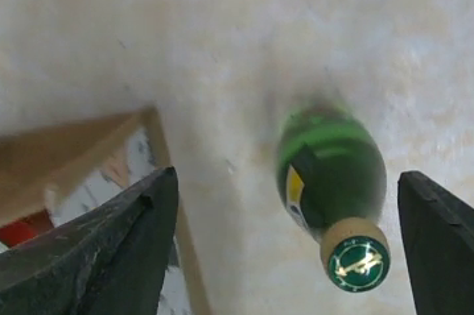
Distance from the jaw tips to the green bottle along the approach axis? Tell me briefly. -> 6.7 centimeters ahead.
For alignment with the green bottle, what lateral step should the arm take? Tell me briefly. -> I'd say 1.9 centimeters right.
